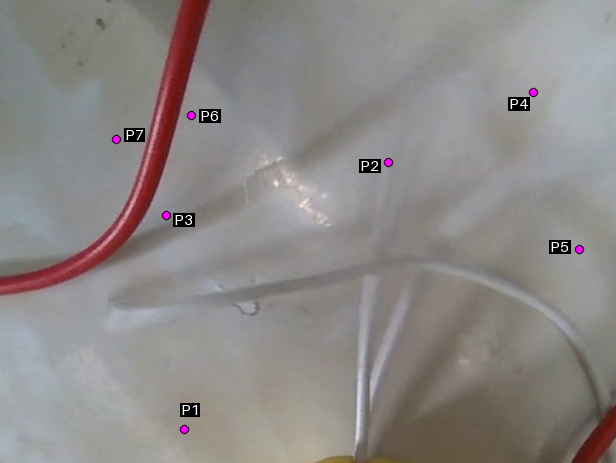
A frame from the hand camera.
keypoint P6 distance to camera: 0.097 m
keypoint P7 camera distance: 0.098 m
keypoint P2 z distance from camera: 0.093 m
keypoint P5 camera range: 0.088 m
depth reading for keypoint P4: 0.090 m
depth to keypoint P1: 0.094 m
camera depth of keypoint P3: 0.097 m
